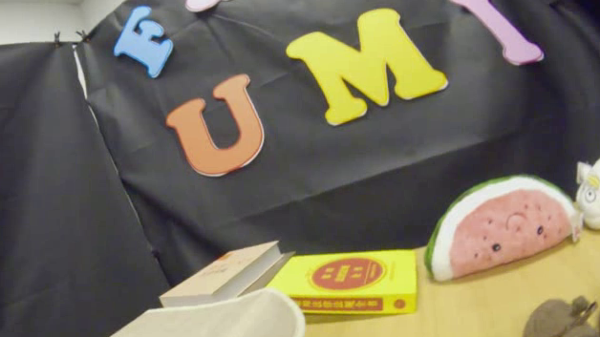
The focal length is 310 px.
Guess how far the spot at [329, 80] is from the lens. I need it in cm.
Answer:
Roughly 82.2 cm.
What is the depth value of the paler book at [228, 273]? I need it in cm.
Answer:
Roughly 58.0 cm.
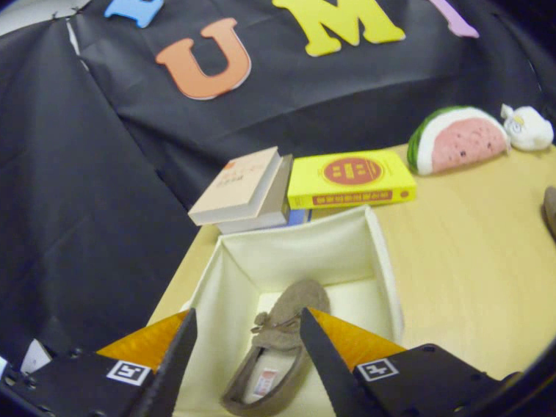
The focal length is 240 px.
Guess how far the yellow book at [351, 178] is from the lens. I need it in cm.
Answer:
Roughly 49.0 cm.
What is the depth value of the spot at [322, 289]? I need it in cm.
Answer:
Roughly 30.8 cm.
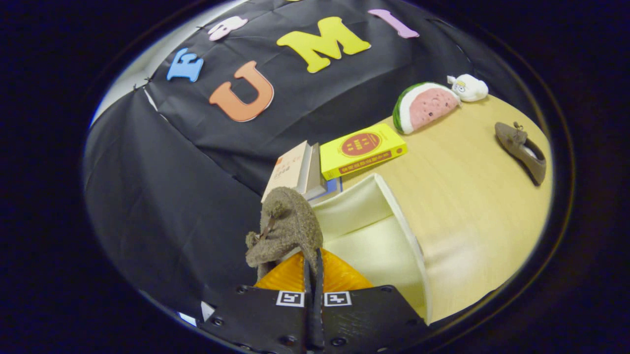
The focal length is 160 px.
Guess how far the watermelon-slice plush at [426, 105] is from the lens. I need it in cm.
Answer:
Roughly 37.6 cm.
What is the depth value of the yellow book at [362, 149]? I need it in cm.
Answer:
Roughly 47.3 cm.
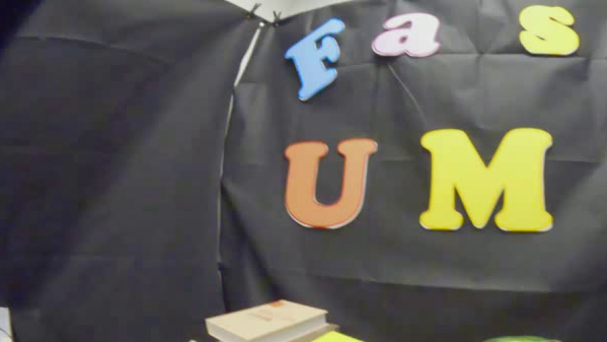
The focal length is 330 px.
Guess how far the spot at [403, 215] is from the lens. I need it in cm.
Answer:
Roughly 86.1 cm.
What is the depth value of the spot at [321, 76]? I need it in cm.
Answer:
Roughly 116.1 cm.
